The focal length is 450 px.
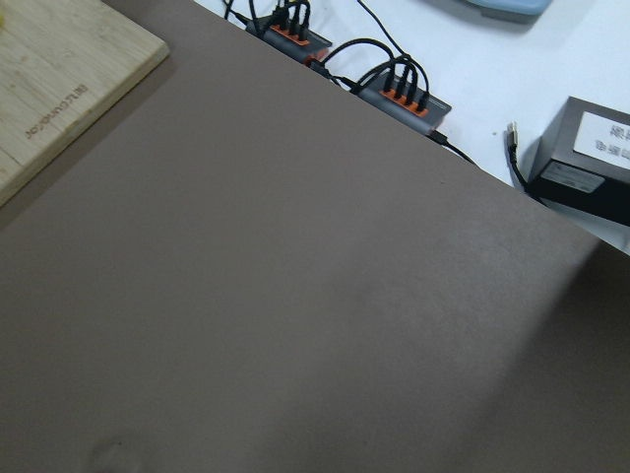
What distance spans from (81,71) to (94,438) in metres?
0.33

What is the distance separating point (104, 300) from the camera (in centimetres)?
36.4

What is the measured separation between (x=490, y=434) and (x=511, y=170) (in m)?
0.29

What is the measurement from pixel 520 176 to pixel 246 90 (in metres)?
0.30

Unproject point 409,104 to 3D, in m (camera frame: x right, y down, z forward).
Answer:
(0.104, -0.144, 0.504)

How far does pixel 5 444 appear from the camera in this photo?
0.33 meters

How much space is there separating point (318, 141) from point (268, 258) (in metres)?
0.12

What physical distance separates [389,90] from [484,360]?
12.34 inches

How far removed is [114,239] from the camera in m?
0.38

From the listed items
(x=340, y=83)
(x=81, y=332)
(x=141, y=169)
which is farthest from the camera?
(x=340, y=83)

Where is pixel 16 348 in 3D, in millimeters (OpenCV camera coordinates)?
(-233, 88, 352)

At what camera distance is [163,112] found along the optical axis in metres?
0.43

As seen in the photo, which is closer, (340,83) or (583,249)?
(583,249)

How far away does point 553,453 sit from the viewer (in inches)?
12.15

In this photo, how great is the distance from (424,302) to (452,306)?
0.069 ft

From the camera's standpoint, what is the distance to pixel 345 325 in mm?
347

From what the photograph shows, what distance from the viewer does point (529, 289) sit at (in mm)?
352

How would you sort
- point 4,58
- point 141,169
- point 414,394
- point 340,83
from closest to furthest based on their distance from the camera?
point 414,394
point 141,169
point 4,58
point 340,83

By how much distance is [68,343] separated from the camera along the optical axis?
1.155 feet

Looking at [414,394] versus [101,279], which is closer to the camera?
[414,394]

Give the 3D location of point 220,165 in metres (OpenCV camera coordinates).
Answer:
(-0.085, -0.062, 0.406)

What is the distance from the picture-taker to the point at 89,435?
0.33 metres

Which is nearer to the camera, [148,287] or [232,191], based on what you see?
[148,287]
